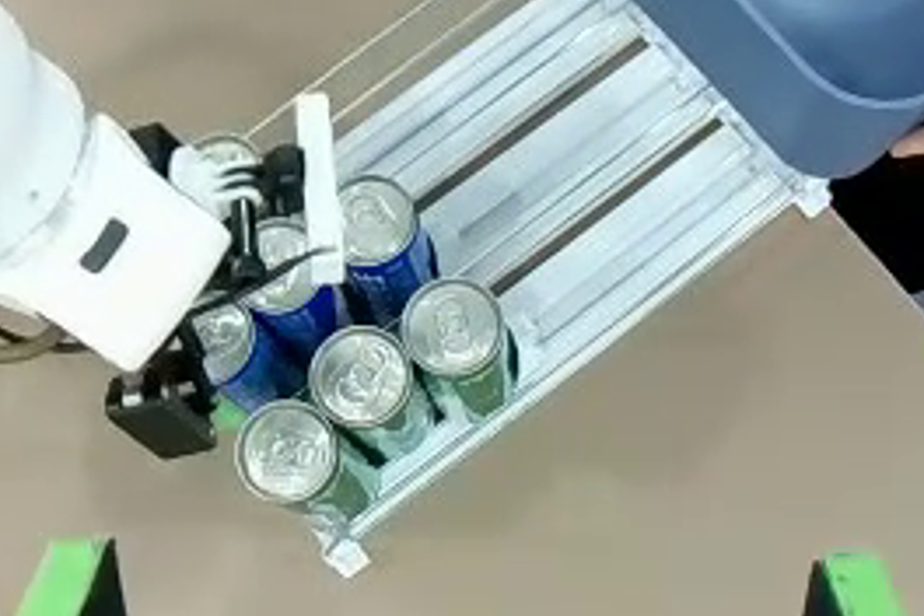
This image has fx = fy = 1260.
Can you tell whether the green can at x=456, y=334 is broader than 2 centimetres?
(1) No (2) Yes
2

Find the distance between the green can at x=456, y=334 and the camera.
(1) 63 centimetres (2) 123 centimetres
1

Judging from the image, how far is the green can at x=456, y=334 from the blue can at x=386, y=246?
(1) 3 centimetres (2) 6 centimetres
2

